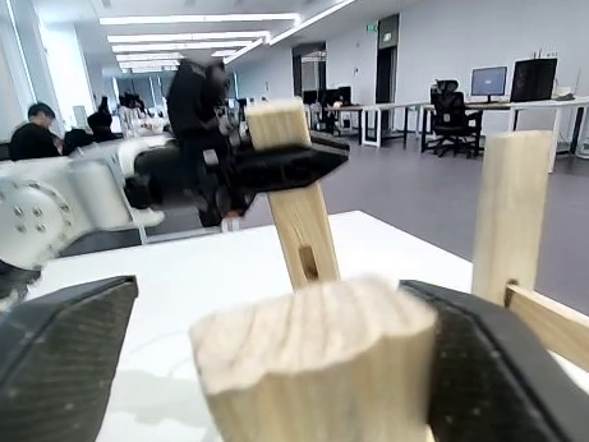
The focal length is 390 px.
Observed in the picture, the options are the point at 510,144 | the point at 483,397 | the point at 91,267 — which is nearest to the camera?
the point at 483,397

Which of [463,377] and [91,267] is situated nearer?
[463,377]

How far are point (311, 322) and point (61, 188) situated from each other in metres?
0.27

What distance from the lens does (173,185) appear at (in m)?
0.26

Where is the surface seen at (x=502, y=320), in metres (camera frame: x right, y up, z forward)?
(0.037, -0.018, 0.069)

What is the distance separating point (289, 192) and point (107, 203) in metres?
0.15

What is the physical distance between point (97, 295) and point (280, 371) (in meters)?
0.04

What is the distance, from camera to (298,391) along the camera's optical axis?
0.223ft

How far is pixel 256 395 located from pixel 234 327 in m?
0.02

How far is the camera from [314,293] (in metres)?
0.09

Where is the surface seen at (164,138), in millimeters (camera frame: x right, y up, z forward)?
(-88, 55, 264)

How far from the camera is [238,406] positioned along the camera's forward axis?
68 mm

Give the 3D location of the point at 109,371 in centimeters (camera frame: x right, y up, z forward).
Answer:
(-4.3, -3.4, 8.4)

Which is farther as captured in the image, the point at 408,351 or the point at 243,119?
the point at 243,119

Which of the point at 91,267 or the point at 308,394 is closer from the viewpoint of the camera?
the point at 308,394

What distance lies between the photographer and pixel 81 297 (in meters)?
0.07

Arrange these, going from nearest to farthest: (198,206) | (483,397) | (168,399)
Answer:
(483,397)
(198,206)
(168,399)

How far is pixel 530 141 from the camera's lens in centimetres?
19.7

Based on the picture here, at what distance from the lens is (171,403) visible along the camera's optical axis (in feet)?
1.12

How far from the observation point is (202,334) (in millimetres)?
81

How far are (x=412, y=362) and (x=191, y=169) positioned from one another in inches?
8.34

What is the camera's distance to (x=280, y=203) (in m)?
0.24

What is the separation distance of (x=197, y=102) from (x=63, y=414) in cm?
21.4
